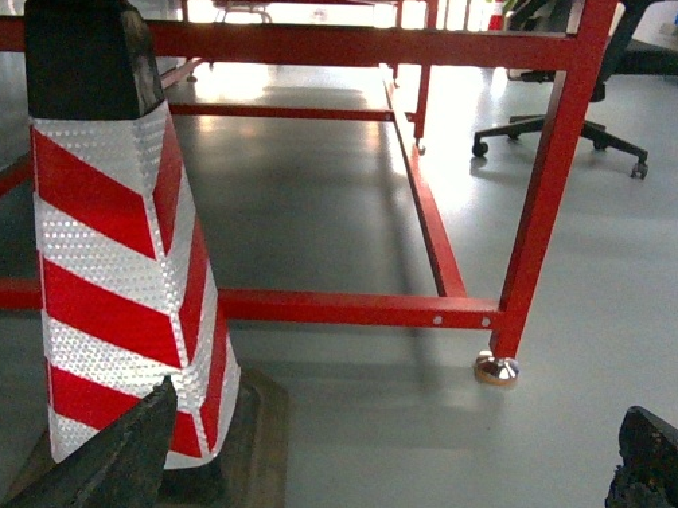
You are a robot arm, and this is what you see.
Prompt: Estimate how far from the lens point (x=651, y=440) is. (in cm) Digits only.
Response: 8.7

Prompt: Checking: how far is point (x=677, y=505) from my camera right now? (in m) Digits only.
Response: 0.079

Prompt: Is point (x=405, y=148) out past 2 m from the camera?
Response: No.

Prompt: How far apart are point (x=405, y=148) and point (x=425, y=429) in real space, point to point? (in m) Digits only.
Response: 1.006

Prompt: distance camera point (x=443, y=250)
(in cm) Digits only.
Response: 108.4

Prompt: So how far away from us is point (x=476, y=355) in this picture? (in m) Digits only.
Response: 1.019

